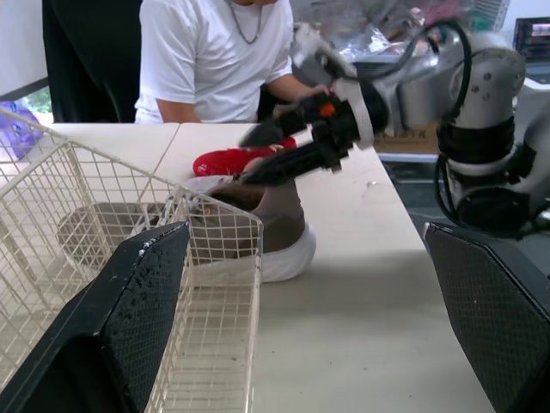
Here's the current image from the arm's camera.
Prompt: Nearer to camera: the spot at pixel (174, 370), or the spot at pixel (159, 305)?
Response: the spot at pixel (159, 305)

Prompt: So how far away from us is the spot at pixel (76, 277) in this picture, in centimeters?
Response: approximately 31.6 centimeters

Prompt: How far does the camera sit from the spot at pixel (415, 98), in centimeters?
Response: approximately 27.9 centimeters

Prompt: Give me the depth of the spot at pixel (505, 80). [centimeters]
Response: approximately 26.3 centimeters

Prompt: Checking: how far is the spot at pixel (193, 33) from the spot at pixel (505, 80), in centimeters?
Response: approximately 75.7 centimeters

Prompt: Along the viewing direction, how far away is the spot at pixel (193, 33), in centimeters?
Response: approximately 83.2 centimeters

Prompt: If I drew a straight line from the spot at pixel (528, 265) to the spot at pixel (159, 305), how long would it be, in centimeters?
Response: approximately 7.8 centimeters

